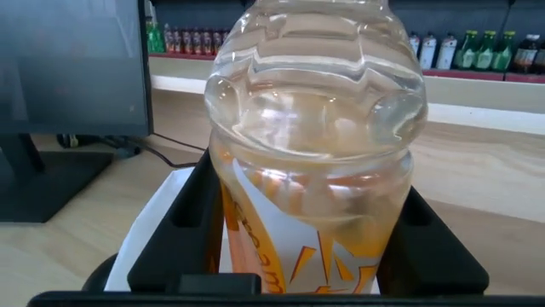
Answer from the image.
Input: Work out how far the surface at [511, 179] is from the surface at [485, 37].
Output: 137 cm
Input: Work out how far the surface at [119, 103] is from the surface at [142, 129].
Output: 4 cm
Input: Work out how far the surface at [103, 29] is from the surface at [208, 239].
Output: 38 cm
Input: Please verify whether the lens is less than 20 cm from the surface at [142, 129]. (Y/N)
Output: N
